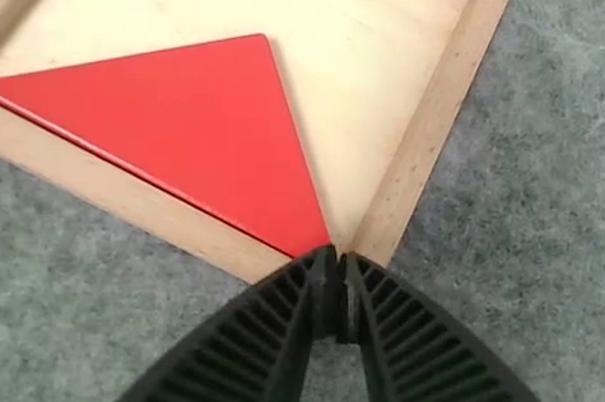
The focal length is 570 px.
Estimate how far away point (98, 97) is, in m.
0.139
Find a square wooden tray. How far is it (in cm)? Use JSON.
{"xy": [377, 9], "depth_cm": 17.7}
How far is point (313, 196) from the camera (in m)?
0.154
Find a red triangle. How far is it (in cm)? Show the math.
Position in the image: (194, 117)
Edges: (144, 178), (216, 40)
Size in the image = sqrt((216 - 144)^2 + (178 - 40)^2) = 156 px
Real size ≈ 4.1 cm
Depth = focal length * real size / size in the image = 570 * 4.1 / 156 = 15.0 cm
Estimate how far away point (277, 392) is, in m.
0.091
